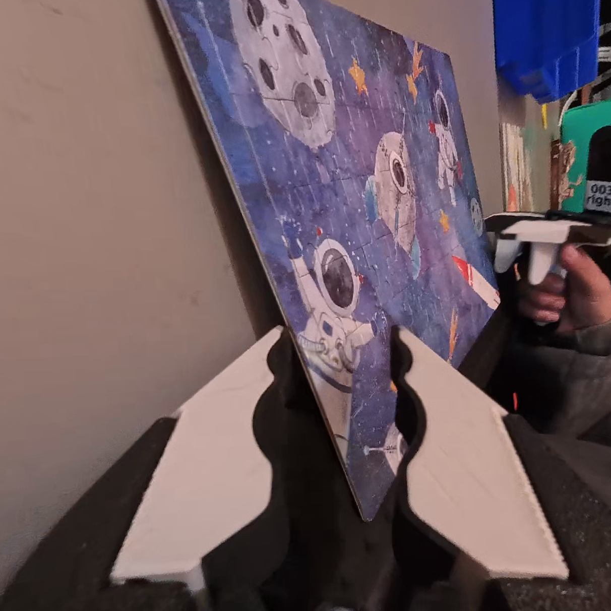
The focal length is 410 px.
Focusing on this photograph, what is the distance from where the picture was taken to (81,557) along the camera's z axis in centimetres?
6.2

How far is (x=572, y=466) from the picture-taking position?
32.5 centimetres

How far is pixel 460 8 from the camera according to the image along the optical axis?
1.290ft

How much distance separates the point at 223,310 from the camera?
0.480 ft

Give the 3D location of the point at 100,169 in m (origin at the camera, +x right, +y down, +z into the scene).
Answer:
(-0.052, -0.033, 0.119)

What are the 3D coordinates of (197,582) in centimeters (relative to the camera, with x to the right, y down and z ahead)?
(-1.6, 4.3, 5.8)

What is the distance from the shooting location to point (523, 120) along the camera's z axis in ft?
2.25

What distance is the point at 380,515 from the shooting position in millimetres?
176

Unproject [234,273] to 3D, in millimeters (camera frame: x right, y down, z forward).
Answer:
(-24, -9, 152)

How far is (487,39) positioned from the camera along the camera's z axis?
0.48m

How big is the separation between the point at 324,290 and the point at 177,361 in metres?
0.07

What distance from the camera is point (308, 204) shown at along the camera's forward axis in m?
0.17

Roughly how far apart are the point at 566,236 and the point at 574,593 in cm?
37.9

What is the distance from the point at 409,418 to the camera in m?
0.10
